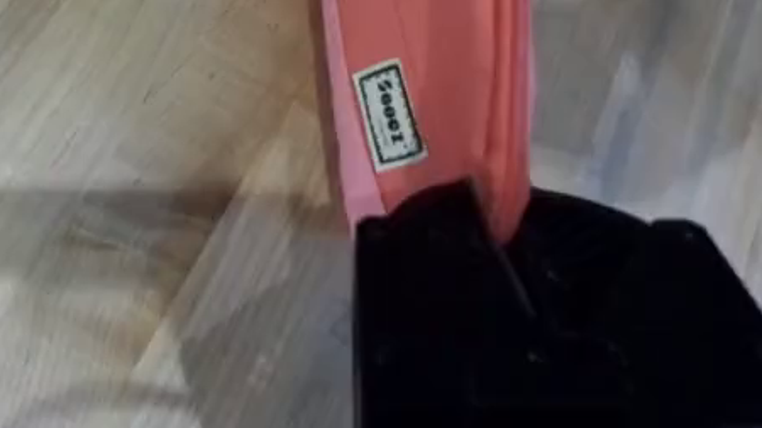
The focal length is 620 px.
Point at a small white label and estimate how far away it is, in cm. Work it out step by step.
Pixel: (398, 148)
Edge pixels: (373, 66), (401, 164)
Size in pixels = sqrt((401 - 373)**2 + (164 - 66)**2) = 102 px
Actual size ~ 3.6 cm
Depth = focal length * actual size / size in pixels = 620 * 3.6 / 102 = 21.9 cm
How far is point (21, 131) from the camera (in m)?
0.22
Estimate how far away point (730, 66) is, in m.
0.34
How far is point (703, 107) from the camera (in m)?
0.33
